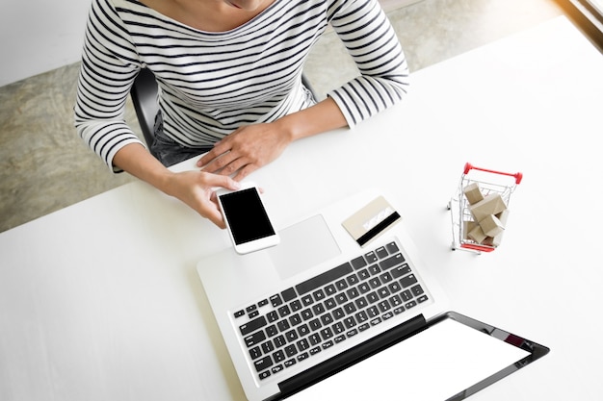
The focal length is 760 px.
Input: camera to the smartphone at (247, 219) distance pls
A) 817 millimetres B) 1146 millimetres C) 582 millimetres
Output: B
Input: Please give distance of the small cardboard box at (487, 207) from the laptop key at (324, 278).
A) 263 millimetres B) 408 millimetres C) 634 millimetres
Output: A
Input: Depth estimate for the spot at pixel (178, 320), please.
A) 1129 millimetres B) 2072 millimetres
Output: A
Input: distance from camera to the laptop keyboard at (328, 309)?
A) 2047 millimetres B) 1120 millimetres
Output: B
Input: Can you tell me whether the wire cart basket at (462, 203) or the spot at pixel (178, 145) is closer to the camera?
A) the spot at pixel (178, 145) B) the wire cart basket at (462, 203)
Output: B
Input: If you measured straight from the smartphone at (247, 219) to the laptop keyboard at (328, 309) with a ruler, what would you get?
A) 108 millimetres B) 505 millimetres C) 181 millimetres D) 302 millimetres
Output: C
